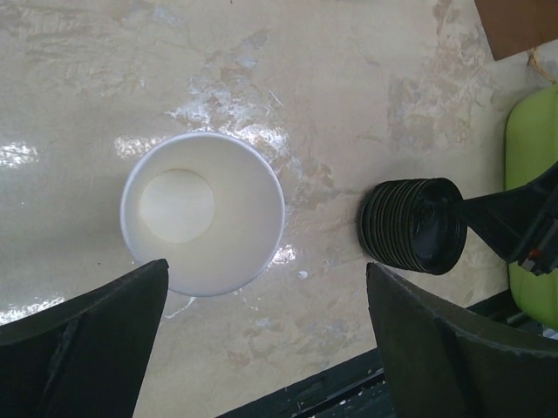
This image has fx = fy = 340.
What's the difference between how far pixel (12, 240) is and how far pixel (71, 376) is from the camera? Answer: 153 millimetres
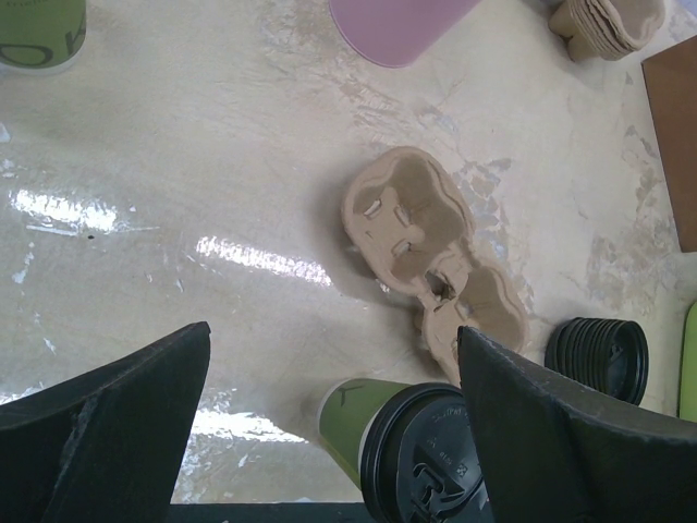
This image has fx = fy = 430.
What's the difference between how far pixel (300, 122) is and how far pixel (137, 155) is from the camera? Answer: 56 millimetres
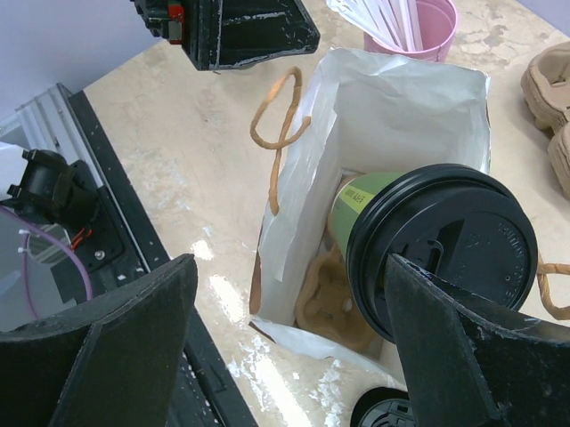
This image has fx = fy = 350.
What's the difference between how far pixel (283, 92) is and how far pixel (508, 157) is from the camera? Answer: 98 millimetres
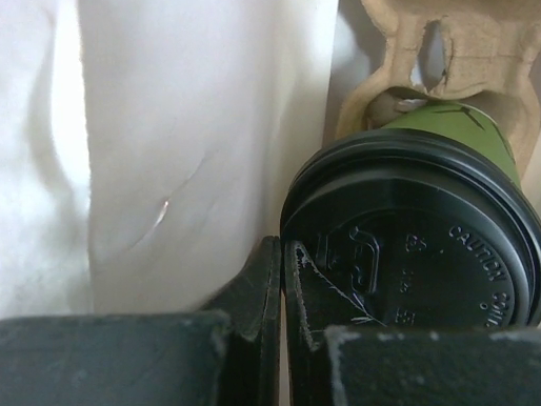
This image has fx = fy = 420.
What's the difference between how far pixel (495, 308) is and how far pixel (93, 397) is from the camera? Answer: 95 millimetres
